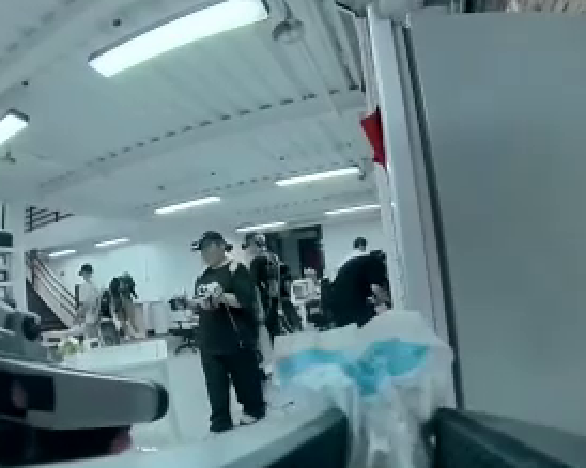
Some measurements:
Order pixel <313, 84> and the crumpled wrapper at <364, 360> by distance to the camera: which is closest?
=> It looks like the crumpled wrapper at <364, 360> is nearer.
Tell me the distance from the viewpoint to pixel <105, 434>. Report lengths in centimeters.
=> The depth is 17.5cm.
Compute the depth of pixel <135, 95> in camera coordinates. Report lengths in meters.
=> The camera is 2.860m from pixel <135, 95>.
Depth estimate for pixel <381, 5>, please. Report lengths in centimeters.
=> Somewhere near 157.5cm.
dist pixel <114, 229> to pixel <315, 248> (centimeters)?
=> About 295.7cm.
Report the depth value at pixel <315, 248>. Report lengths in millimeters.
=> Approximately 3998mm.
